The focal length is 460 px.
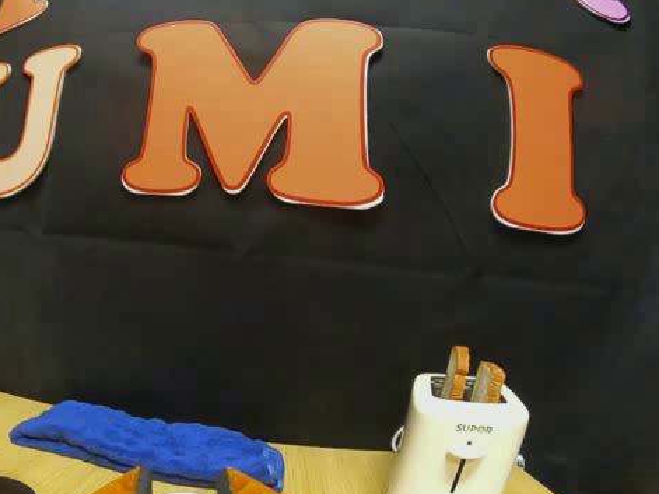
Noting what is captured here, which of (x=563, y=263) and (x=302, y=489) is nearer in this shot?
(x=302, y=489)

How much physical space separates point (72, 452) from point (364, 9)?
2.624ft

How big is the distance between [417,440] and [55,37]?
88.5cm

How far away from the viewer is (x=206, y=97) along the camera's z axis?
58.4cm

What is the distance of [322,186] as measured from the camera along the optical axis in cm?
57.3

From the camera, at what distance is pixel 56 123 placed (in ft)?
1.95

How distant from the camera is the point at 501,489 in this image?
1.154ft

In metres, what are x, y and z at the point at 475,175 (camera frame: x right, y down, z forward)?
(0.196, -0.104, 0.559)

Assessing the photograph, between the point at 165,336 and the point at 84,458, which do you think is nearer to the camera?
the point at 84,458

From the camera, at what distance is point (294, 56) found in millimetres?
577

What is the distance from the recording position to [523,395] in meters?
0.57

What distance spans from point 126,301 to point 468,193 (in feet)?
1.65

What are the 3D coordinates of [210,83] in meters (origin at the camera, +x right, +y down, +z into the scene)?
(-0.153, -0.268, 0.584)

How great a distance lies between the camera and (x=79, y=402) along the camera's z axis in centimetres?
58.3

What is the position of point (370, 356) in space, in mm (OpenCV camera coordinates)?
(60, 161, 583)

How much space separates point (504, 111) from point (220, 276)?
470 millimetres

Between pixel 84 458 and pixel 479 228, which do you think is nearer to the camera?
pixel 84 458

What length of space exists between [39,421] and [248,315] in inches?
12.83

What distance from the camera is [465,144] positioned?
55.9 cm

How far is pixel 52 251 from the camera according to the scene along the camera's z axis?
0.59 metres

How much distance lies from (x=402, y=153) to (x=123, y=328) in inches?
18.78
